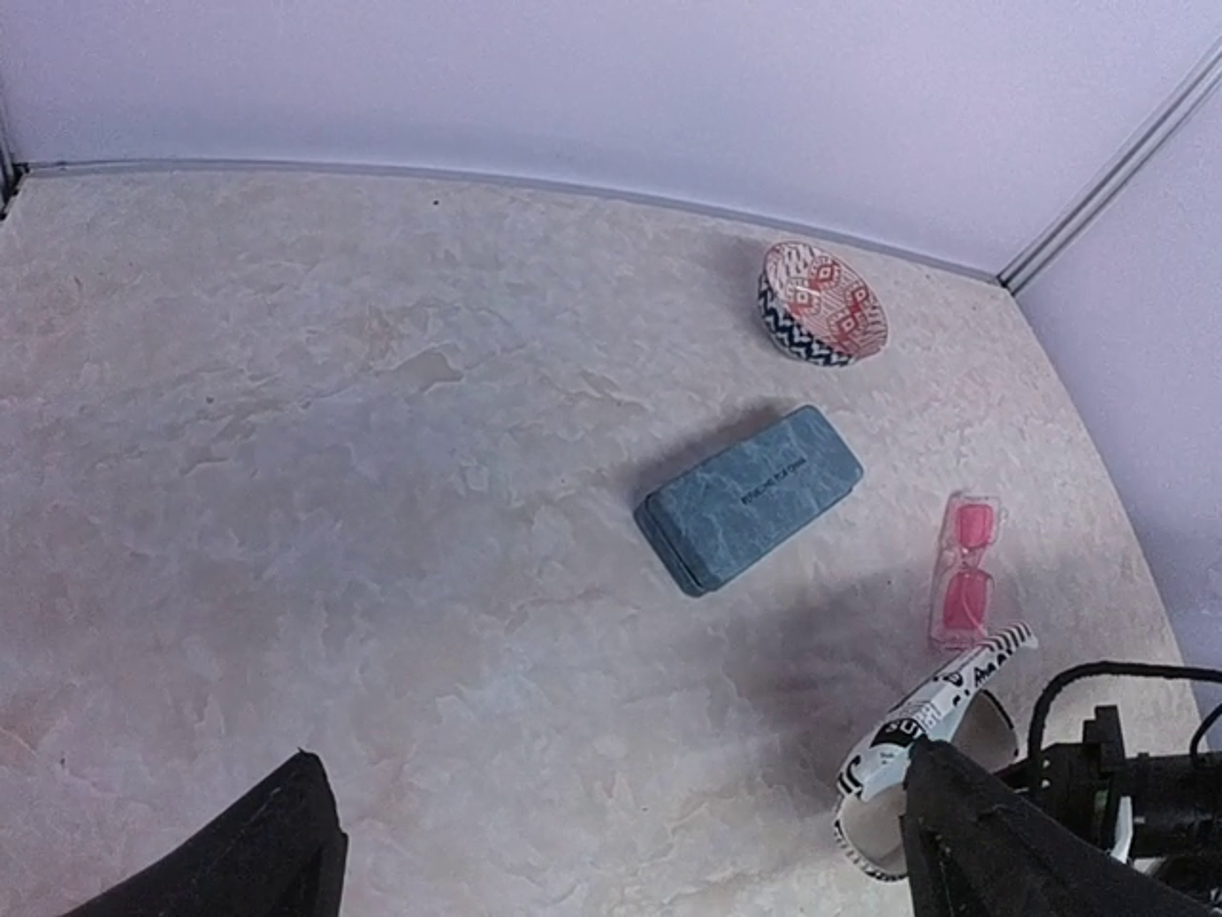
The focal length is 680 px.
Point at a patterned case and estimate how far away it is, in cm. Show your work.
Location: (728, 511)
Opposite edges: (721, 453), (780, 542)
Apparent size = √((780 − 721)² + (542 − 453)²) = 107 px
True size ≈ 6.4 cm
Distance from the camera = focal length × true size ÷ apparent size = 680 × 6.4 ÷ 107 = 40.7 cm
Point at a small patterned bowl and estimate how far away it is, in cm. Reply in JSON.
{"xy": [821, 314], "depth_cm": 55.2}
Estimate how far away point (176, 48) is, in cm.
34.5
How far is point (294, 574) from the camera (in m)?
0.310
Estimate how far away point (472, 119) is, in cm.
48.9
